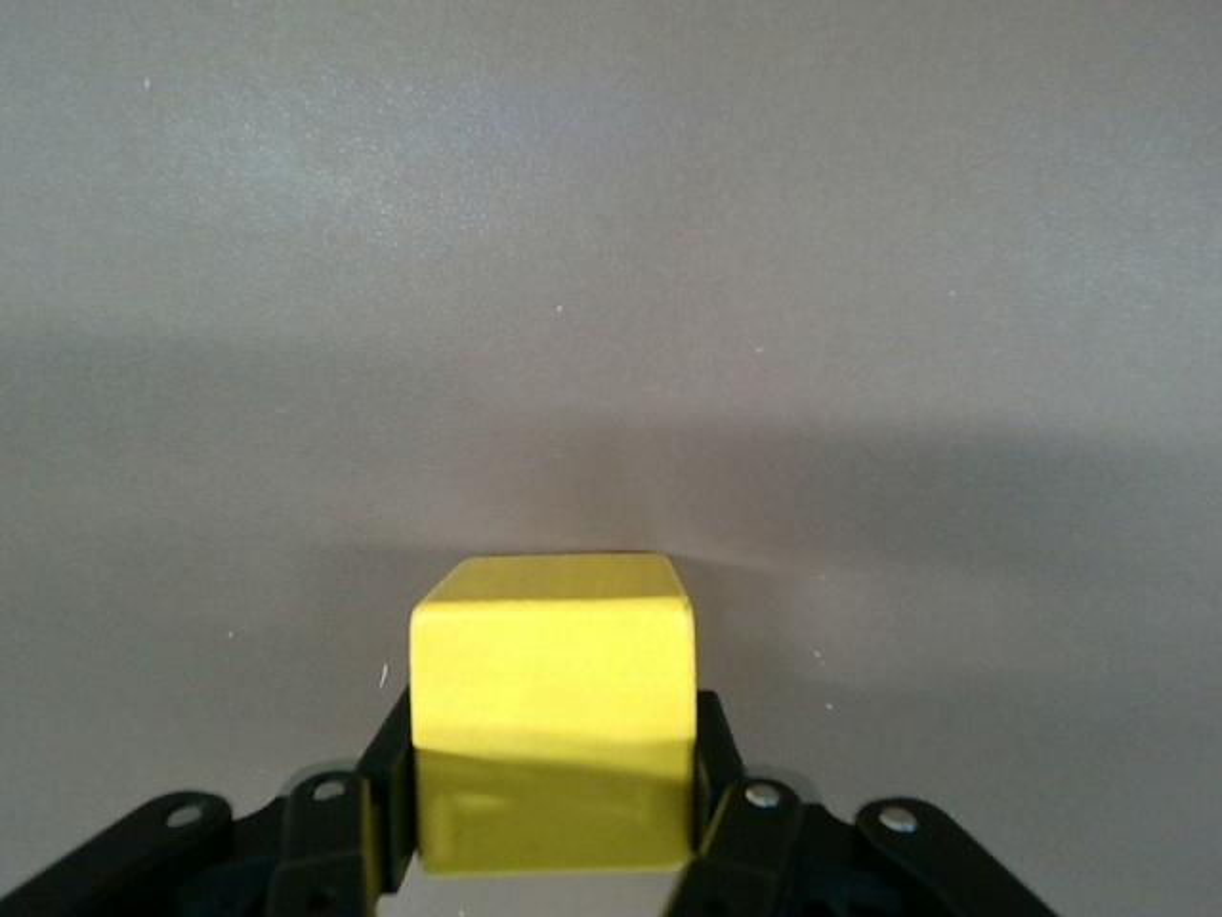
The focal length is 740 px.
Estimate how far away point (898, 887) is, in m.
0.098
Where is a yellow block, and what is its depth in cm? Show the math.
Location: (554, 660)
Opposite edges: (413, 717), (694, 709)
Size in pixels = √((694 - 413)² + (717 - 709)²) = 281 px
True size ≈ 5.1 cm
Depth = focal length × true size / size in pixels = 740 × 5.1 / 281 = 13.4 cm
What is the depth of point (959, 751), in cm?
18.1
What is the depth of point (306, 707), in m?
0.186
